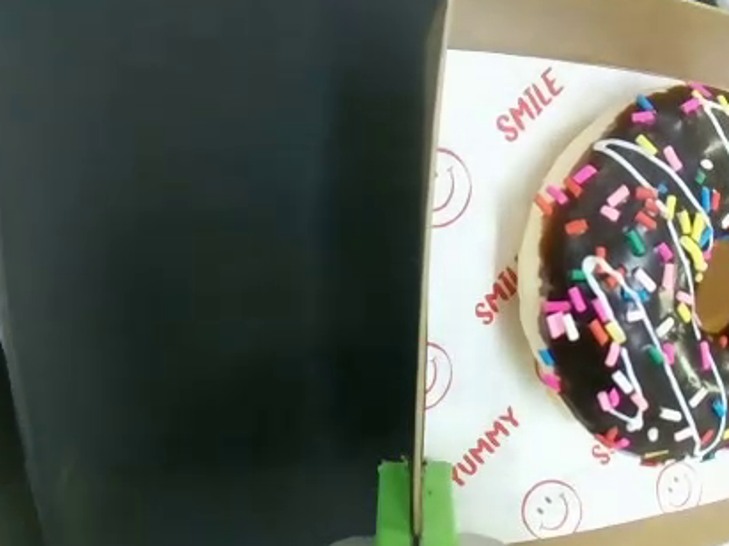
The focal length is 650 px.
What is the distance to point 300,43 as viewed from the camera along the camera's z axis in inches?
6.71

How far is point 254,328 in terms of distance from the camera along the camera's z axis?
0.179m

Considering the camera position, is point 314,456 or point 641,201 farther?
point 314,456

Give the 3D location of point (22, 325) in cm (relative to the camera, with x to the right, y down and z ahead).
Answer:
(-10.0, 1.4, 17.1)

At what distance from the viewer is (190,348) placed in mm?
178

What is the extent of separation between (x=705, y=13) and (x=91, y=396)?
0.632 feet

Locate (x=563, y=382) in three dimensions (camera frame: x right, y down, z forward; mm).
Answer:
(45, 25, 142)

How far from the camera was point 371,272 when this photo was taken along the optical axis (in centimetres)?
18.0

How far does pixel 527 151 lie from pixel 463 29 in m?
0.033

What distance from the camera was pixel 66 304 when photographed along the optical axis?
0.565ft

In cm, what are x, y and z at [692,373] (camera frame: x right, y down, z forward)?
(7.9, 2.3, 14.2)

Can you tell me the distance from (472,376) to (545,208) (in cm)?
4.4

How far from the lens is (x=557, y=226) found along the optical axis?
0.135 meters

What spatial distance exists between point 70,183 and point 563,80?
0.441 feet

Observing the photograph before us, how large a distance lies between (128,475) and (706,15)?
0.201m

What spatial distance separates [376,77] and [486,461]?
0.349ft

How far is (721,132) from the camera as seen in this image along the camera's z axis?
13.7 cm

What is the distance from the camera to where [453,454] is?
15.4cm

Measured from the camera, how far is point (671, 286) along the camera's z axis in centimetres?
13.5
